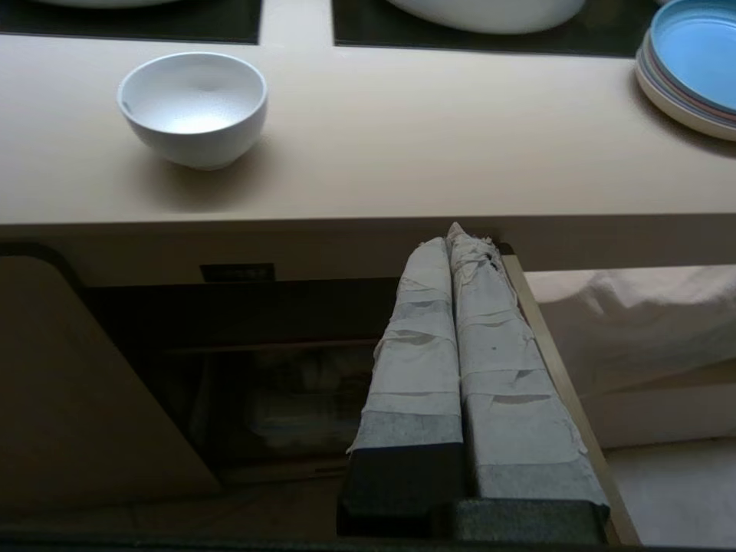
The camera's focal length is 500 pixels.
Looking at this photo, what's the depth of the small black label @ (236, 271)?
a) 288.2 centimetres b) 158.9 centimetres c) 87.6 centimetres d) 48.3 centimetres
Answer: d
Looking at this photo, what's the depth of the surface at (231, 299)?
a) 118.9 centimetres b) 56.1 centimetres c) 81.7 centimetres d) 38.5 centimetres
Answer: c
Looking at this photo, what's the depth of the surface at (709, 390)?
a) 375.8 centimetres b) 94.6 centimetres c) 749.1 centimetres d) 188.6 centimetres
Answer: b
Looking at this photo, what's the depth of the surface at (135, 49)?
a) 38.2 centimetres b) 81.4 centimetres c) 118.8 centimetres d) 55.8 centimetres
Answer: d
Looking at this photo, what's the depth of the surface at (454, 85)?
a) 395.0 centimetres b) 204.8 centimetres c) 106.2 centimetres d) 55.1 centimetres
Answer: d
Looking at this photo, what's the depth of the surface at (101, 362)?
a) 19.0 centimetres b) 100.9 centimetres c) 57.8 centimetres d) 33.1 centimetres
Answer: c
